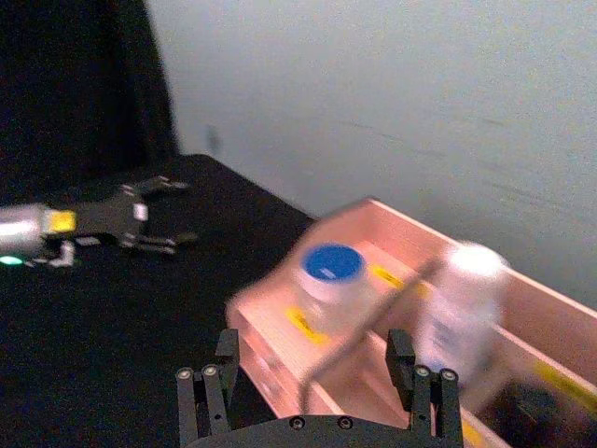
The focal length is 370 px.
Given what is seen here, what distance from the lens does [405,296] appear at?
29.3 cm

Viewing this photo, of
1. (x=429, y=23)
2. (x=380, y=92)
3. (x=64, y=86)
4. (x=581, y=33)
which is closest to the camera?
(x=581, y=33)

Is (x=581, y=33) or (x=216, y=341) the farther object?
(x=216, y=341)

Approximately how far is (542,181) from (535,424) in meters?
0.21

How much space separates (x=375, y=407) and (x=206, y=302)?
25.3 cm

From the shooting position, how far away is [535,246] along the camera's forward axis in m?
0.36

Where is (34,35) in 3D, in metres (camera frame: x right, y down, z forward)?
(-0.547, -0.393, 0.759)

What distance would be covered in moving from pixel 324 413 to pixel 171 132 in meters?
0.91

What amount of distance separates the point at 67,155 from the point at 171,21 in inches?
15.83

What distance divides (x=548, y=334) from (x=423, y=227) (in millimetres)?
131

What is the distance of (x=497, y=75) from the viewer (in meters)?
0.32

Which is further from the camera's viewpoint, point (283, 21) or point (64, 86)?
point (64, 86)

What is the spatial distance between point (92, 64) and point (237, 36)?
0.44 metres

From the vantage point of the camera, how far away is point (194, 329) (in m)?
0.43

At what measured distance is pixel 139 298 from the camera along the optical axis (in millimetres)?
480

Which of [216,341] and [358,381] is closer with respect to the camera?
[358,381]

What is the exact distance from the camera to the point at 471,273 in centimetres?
21.0

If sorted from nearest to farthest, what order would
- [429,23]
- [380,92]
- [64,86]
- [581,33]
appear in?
[581,33]
[429,23]
[380,92]
[64,86]

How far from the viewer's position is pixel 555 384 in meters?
0.23

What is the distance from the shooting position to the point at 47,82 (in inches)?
31.60

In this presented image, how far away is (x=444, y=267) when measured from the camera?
22.8 cm

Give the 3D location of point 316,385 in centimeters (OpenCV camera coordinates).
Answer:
(1.5, 11.6, 26.3)

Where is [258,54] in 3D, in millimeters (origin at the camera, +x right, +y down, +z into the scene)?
(-60, -273, 588)
